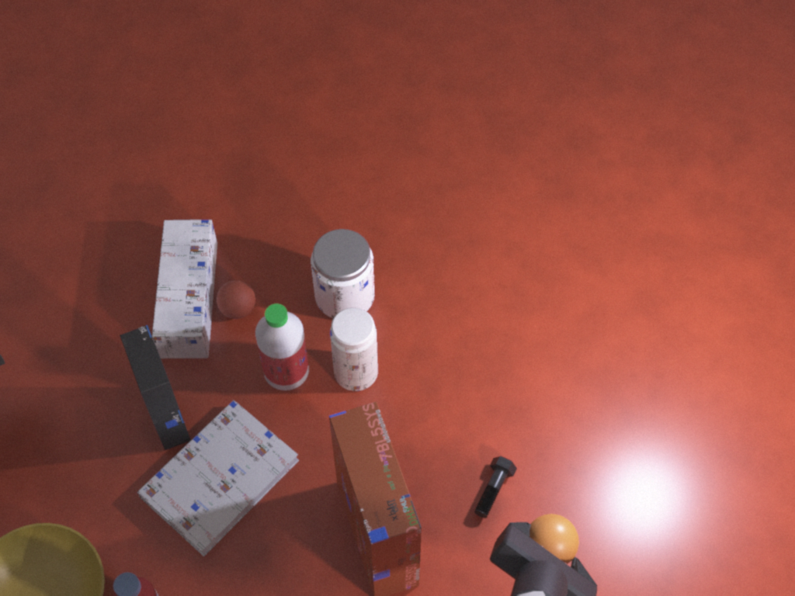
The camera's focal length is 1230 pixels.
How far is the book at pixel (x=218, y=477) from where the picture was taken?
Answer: About 1.68 m
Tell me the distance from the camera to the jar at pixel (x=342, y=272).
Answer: About 1.73 m
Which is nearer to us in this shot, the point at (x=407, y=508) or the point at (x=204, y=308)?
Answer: The point at (x=407, y=508)
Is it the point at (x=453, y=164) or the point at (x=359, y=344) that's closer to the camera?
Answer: The point at (x=359, y=344)
